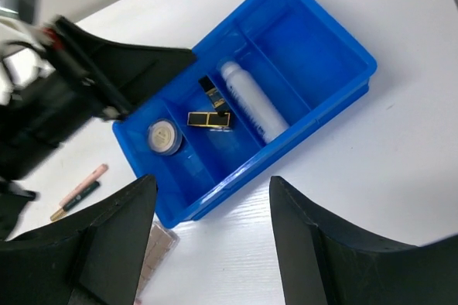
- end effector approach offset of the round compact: 0.255 m
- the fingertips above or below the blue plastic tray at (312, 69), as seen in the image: below
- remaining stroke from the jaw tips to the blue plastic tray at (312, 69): 0.300 m
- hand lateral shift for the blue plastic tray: 0.138 m to the right
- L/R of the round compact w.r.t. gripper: left
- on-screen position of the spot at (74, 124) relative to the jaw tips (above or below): above
